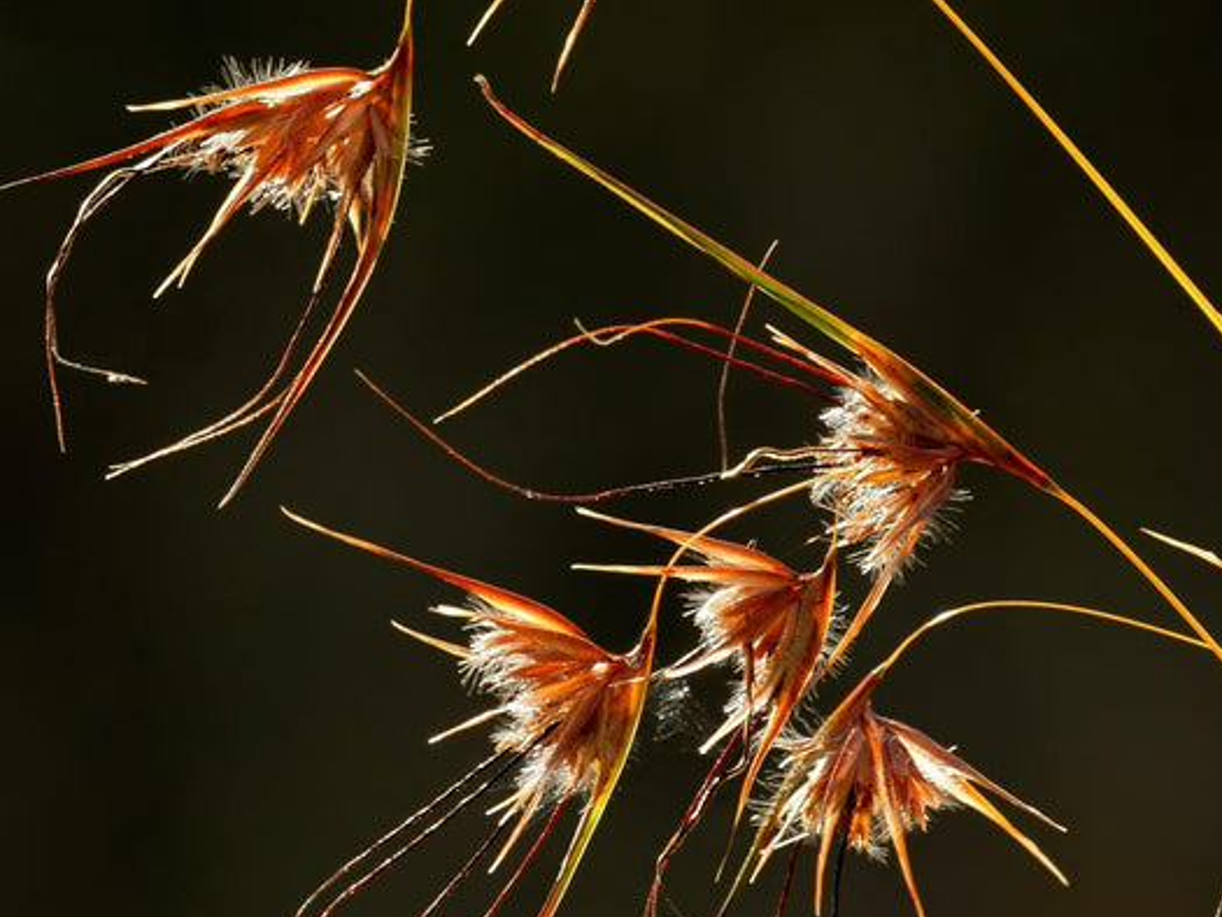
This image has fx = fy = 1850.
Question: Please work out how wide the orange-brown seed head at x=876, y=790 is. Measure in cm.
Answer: 1.9

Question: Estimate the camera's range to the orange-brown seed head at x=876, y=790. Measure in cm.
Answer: 12.8

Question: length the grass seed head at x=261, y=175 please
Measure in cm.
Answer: 3.6

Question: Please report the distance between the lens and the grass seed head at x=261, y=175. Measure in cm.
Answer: 12.6

